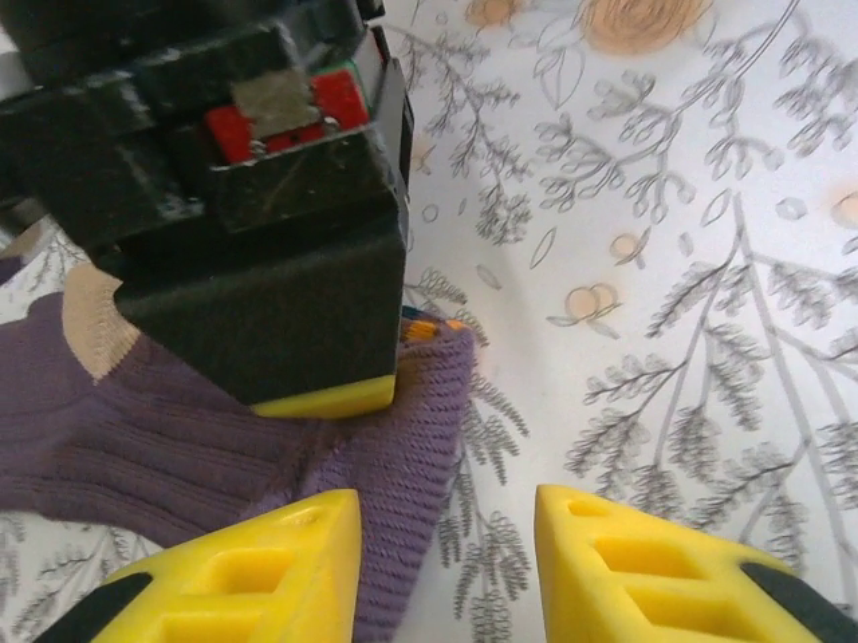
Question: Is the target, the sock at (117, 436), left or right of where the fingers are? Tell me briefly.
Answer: That's left.

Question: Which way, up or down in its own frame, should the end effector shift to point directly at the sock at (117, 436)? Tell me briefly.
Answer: Move the gripper down.

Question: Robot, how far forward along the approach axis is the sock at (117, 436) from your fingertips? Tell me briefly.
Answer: I'd say 7.7 cm.

